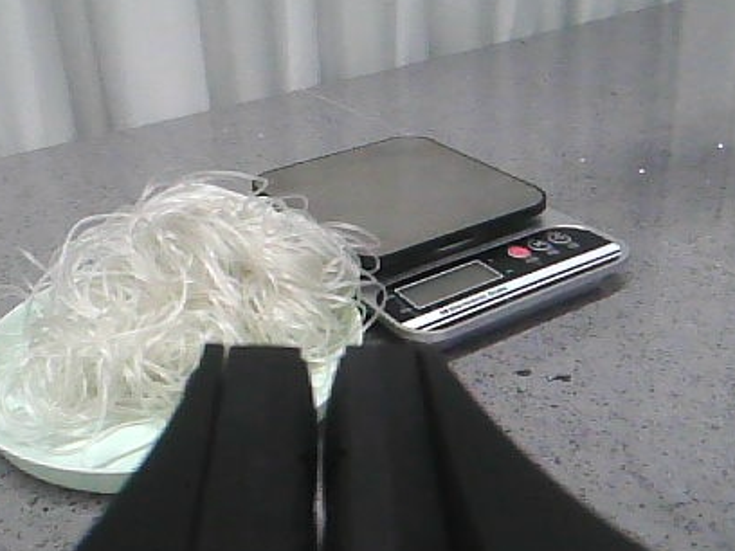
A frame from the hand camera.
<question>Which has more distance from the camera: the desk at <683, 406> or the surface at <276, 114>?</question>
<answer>The surface at <276, 114></answer>
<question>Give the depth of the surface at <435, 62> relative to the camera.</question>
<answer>92.0 centimeters</answer>
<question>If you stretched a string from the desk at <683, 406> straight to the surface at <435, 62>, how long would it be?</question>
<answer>59.9 centimeters</answer>
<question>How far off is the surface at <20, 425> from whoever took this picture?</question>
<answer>38.2 centimeters</answer>
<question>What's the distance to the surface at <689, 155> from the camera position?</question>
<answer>64.8 centimeters</answer>
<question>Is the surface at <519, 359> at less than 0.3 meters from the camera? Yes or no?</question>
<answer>No</answer>
